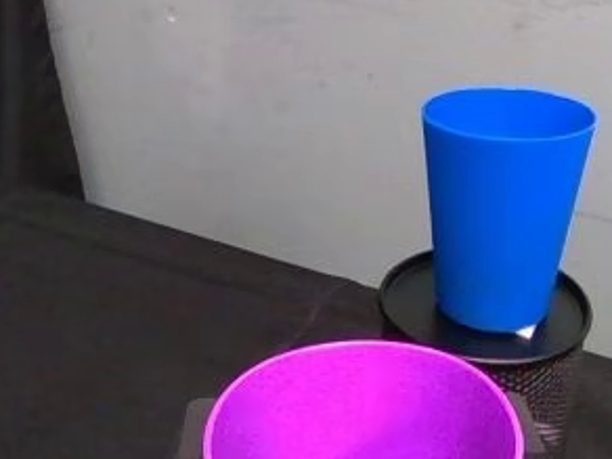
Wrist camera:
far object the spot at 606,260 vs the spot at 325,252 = The spot at 325,252
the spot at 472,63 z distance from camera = 726mm
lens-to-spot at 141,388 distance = 444mm
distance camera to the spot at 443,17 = 722mm
